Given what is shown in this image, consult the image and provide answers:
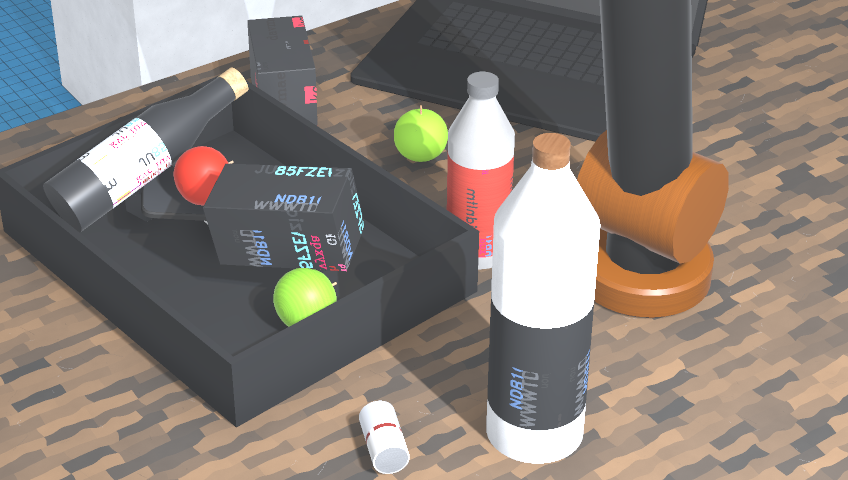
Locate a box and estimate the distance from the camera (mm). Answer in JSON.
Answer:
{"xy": [284, 63], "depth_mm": 1960}

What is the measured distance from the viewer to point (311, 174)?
168.1 cm

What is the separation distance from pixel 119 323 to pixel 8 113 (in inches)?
69.57

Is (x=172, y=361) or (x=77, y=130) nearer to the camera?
(x=172, y=361)

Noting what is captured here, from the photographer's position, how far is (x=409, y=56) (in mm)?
2103

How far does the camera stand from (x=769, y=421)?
161.0 centimetres

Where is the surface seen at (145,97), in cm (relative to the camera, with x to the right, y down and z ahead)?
(-32.3, -16.5, 204.8)

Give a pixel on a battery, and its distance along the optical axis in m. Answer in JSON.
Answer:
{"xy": [384, 437], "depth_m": 1.543}

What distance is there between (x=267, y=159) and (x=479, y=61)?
12.14 inches

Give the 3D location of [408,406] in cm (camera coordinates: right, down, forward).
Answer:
(-1.4, 15.3, 162.4)

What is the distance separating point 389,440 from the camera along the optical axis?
153.9cm

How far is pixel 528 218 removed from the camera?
1.426 m

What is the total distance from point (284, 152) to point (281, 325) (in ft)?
0.906

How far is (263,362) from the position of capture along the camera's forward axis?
1583 mm

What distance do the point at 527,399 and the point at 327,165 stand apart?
449 millimetres

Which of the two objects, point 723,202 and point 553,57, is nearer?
point 723,202

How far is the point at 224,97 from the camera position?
5.963 ft

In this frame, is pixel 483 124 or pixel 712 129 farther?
pixel 712 129

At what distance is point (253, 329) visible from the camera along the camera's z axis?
1.707 meters
